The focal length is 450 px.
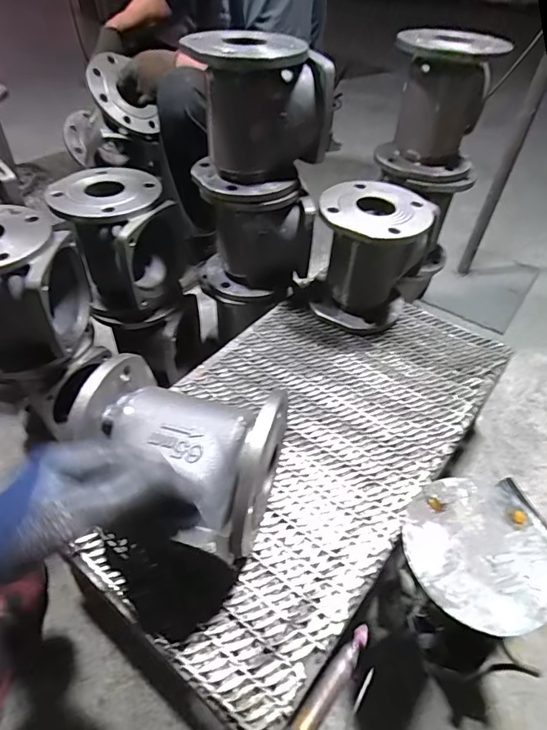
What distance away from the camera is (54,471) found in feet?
0.867

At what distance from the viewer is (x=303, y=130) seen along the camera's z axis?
0.673 metres

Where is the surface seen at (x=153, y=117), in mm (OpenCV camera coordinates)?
(-263, -544, 978)

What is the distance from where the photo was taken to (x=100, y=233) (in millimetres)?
711

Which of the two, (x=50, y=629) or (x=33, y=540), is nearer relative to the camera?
(x=33, y=540)

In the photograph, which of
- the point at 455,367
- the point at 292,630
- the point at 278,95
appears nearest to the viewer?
the point at 292,630

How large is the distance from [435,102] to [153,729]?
968 mm

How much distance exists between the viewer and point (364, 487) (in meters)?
0.587

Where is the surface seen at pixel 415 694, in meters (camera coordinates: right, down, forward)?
(0.189, 0.437, 0.591)

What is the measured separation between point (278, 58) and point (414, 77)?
0.259 metres

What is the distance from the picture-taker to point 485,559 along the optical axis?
1.585ft

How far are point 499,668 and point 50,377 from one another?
2.589ft

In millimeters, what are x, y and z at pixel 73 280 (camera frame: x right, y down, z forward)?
(-313, -132, 698)

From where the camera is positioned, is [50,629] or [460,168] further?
[460,168]

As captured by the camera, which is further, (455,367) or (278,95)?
(455,367)

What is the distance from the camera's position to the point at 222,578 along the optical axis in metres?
0.504

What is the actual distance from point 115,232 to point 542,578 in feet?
2.338

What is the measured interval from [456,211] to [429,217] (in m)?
0.532

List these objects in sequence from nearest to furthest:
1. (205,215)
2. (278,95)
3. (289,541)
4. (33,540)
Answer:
(33,540)
(289,541)
(278,95)
(205,215)

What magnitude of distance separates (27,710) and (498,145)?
4.362 ft

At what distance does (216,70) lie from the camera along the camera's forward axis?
585 millimetres

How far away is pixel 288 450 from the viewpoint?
24.48 inches

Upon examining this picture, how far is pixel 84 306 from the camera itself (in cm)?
73.6
